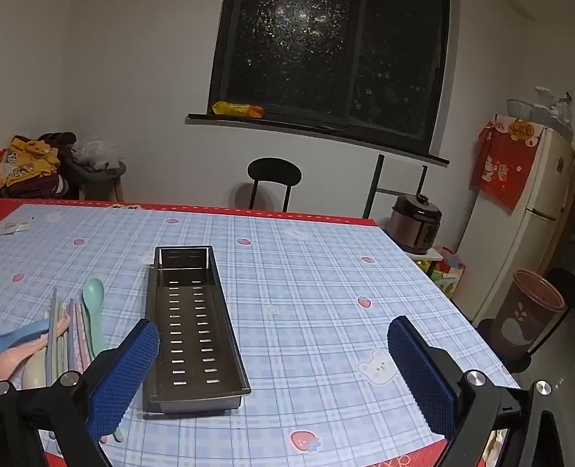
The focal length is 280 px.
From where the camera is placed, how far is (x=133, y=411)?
0.707 ft

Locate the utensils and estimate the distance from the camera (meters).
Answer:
(57, 336), 0.248 meters

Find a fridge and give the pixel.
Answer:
(533,208)

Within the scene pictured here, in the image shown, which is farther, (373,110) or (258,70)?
(373,110)

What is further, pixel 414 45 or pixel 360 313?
pixel 414 45

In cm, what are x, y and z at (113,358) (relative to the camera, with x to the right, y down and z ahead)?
(-5.4, 4.0, 7.1)

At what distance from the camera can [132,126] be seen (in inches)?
46.86

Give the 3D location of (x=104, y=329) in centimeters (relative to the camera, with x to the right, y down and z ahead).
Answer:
(-23.9, 12.6, 30.0)

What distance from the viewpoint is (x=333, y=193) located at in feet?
5.159

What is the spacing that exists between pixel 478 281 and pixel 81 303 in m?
2.011

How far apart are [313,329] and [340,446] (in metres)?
0.182

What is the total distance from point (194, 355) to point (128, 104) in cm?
133.3

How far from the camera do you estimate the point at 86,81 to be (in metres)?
1.018

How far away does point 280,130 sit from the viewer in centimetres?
136.1

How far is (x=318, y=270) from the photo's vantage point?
535 millimetres

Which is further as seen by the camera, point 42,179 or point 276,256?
point 42,179

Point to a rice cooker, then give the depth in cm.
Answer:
(414,222), 132.9 cm

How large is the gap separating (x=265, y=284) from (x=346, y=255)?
22.1 cm

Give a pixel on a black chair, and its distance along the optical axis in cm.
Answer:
(272, 176), 127.1 cm

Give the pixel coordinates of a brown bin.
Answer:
[529, 314]

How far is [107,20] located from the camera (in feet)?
2.952

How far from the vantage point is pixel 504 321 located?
2.502 feet
